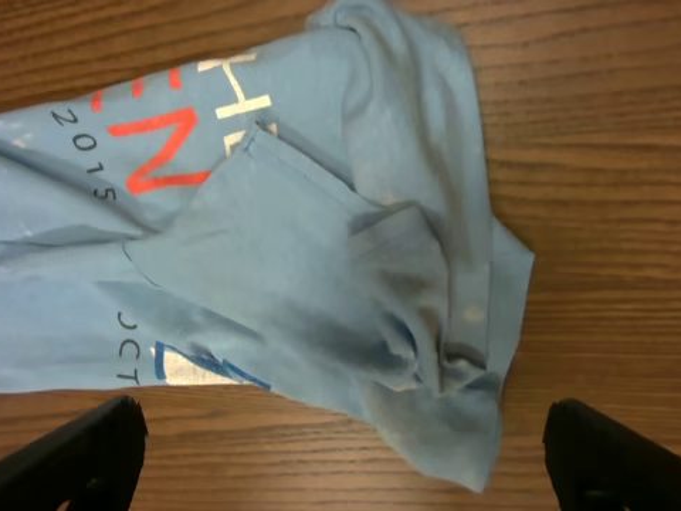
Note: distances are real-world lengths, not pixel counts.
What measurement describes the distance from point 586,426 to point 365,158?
0.580ft

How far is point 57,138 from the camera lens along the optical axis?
27.3 cm

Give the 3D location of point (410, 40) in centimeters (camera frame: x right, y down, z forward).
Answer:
(3.5, -10.5, 22.4)

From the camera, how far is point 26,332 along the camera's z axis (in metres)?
0.303

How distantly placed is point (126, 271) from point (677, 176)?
0.958ft

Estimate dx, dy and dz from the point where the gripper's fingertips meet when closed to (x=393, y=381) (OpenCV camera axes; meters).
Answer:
(0.028, 0.032, 0.147)

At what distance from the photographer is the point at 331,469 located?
29.2 cm

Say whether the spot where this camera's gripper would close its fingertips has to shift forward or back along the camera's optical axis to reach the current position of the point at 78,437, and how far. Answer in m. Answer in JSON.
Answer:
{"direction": "back", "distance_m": 0.022}

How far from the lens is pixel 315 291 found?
0.245 metres

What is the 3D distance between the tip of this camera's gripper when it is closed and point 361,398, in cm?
16.5

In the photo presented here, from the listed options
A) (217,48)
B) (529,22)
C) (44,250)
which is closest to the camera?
(529,22)

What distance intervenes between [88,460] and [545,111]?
0.768 ft

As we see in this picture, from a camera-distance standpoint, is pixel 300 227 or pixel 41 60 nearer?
pixel 300 227

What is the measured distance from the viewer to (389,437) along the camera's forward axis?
0.254 m

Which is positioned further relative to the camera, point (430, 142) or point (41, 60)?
point (41, 60)

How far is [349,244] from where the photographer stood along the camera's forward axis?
236 mm

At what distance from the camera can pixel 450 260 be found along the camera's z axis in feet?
0.798

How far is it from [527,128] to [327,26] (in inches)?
4.50

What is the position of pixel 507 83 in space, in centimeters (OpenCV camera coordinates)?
(8.3, -8.6, 22.7)

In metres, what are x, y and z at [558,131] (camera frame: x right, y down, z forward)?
(0.109, -0.062, 0.228)

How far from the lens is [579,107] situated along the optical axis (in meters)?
0.224

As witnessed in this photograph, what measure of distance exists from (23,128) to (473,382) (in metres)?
0.300

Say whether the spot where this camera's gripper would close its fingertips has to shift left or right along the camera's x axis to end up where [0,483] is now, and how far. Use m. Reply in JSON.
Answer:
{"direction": "left", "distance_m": 0.045}

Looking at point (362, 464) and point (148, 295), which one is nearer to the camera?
point (148, 295)

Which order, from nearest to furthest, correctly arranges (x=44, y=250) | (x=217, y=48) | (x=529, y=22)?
(x=529, y=22) < (x=217, y=48) < (x=44, y=250)

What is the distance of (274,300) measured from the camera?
25.0 centimetres

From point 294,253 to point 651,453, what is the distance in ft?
0.631
